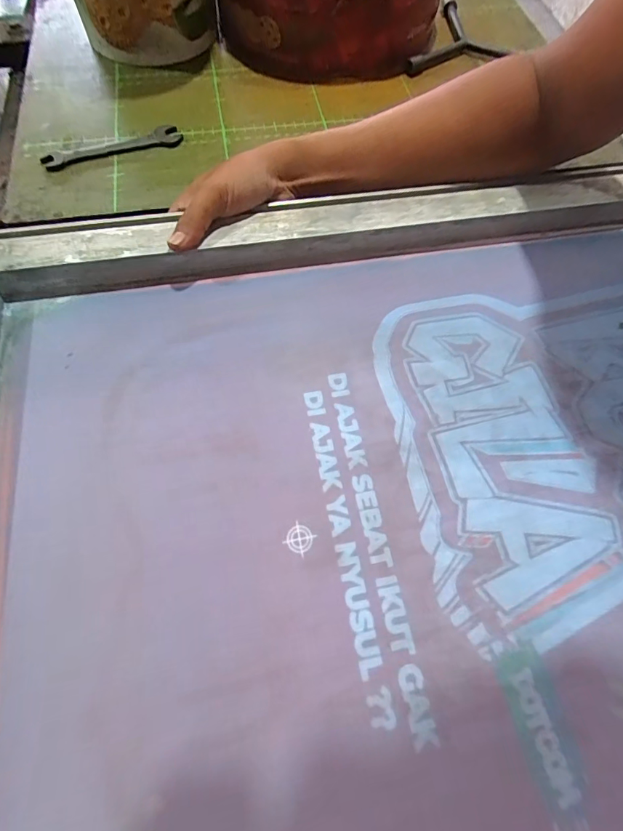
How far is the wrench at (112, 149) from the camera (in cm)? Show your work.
Opposite edges: (40, 164), (182, 134)
True size across the line of sight ≈ 13.7 cm
Size in the image = sqrt((182 - 40)^2 + (164 - 134)^2) = 145 px
Focal length ≈ 440 px
Distance = focal length * true size / size in the image = 440 * 13.7 / 145 = 41.6 cm
